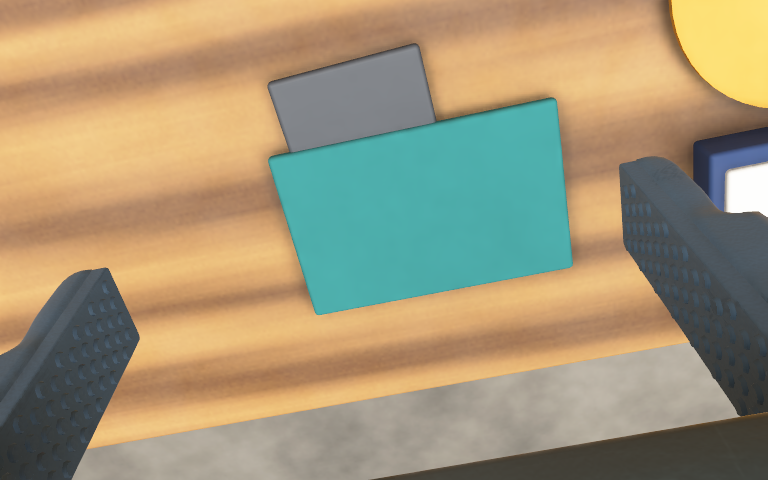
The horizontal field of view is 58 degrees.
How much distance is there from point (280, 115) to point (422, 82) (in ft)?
0.191

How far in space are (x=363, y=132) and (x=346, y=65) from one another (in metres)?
0.028

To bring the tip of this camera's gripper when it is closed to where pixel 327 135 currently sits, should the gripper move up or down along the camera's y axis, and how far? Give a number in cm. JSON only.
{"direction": "up", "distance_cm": 4.6}

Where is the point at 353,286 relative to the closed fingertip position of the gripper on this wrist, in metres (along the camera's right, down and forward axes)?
(-0.010, 0.018, 0.163)

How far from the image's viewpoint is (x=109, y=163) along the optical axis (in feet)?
0.962

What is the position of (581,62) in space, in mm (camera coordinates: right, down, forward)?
(78, -71, 277)

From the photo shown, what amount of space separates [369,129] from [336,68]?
28mm

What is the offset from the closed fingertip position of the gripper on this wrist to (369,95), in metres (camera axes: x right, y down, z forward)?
(-0.002, -0.061, 0.124)

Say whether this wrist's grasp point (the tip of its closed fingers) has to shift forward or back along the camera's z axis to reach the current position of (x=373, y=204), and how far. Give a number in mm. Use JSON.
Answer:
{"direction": "forward", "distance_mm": 144}

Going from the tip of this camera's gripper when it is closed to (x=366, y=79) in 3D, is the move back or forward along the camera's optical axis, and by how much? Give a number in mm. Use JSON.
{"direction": "forward", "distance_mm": 121}

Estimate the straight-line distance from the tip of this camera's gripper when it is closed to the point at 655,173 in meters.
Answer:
0.061

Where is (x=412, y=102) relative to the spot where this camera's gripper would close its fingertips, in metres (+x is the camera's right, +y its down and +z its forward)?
(0.015, -0.058, 0.126)

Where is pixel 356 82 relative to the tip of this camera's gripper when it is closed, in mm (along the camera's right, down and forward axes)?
(-7, -65, 121)

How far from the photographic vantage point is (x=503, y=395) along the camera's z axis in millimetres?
1322

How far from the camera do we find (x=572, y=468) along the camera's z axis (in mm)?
62

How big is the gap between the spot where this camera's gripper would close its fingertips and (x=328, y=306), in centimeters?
17.1

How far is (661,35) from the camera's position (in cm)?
27.3

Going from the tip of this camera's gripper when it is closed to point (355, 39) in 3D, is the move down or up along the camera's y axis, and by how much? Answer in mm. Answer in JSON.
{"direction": "up", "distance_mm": 81}

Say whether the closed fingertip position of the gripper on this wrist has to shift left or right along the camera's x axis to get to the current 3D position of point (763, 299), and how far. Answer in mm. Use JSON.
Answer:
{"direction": "right", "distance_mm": 56}

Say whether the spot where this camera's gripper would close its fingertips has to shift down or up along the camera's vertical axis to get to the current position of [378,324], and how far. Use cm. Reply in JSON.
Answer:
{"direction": "down", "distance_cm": 3.7}
